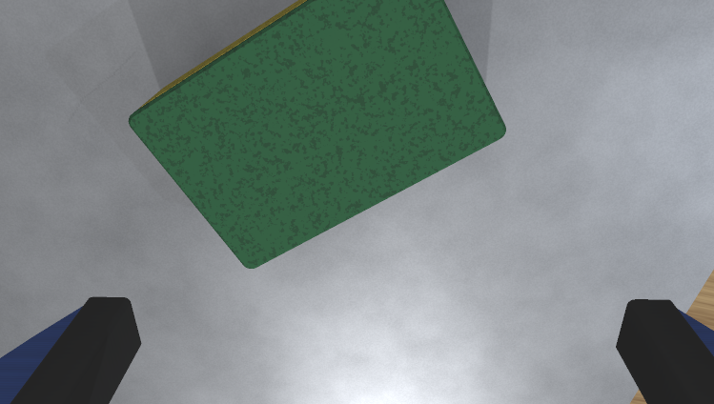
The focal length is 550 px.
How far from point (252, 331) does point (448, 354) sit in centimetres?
10.3

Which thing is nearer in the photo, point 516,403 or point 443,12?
point 443,12

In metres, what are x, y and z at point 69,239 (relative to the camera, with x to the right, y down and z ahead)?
(-0.134, 0.018, 0.258)

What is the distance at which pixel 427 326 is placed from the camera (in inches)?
11.06

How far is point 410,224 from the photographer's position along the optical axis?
0.255 meters

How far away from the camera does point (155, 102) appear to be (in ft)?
0.623

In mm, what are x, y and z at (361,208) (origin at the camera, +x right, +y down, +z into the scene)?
(2, 2, 208)

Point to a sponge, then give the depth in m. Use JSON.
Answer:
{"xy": [320, 114], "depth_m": 0.192}

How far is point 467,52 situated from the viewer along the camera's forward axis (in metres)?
0.183

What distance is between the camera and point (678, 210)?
252mm

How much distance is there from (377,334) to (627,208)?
13.4cm

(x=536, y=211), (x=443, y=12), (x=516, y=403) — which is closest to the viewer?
(x=443, y=12)

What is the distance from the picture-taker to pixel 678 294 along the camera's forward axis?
273mm

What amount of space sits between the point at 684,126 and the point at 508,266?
96 mm

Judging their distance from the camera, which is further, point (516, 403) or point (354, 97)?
point (516, 403)

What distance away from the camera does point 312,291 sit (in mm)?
271

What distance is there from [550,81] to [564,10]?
0.027 meters

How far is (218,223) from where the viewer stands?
0.211m
